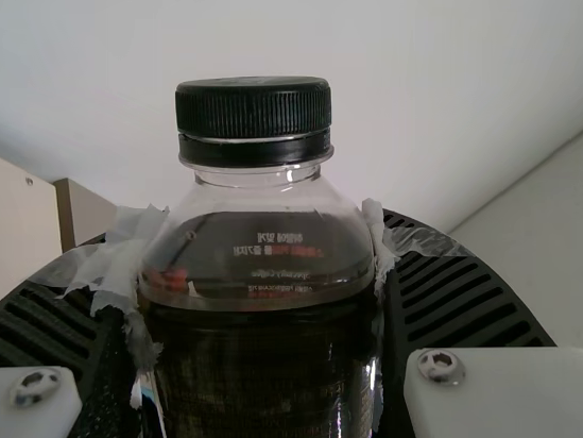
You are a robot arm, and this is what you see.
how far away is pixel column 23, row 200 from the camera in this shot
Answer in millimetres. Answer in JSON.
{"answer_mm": 728}
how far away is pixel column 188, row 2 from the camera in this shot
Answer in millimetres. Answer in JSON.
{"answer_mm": 535}
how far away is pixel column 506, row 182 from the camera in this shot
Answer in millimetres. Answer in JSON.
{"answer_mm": 1146}
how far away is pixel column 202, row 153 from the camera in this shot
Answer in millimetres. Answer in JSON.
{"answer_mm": 95}
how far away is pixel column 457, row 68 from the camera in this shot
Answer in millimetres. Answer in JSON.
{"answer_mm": 724}
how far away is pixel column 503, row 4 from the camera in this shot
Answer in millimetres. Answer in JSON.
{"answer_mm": 641}
